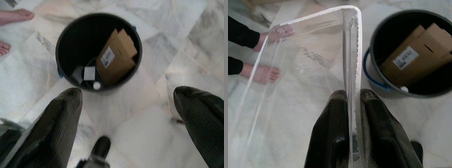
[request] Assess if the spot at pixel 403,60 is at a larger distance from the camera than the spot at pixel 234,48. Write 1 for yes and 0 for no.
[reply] 0
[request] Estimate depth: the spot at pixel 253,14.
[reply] 34.1 inches
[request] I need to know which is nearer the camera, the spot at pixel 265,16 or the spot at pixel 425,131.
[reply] the spot at pixel 425,131
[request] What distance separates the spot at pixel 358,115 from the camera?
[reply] 3.5 inches
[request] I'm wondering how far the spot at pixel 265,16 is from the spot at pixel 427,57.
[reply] 35.3 inches
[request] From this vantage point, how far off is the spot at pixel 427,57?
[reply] 20.2 inches
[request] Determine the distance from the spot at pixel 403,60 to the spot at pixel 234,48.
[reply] 35.8 inches
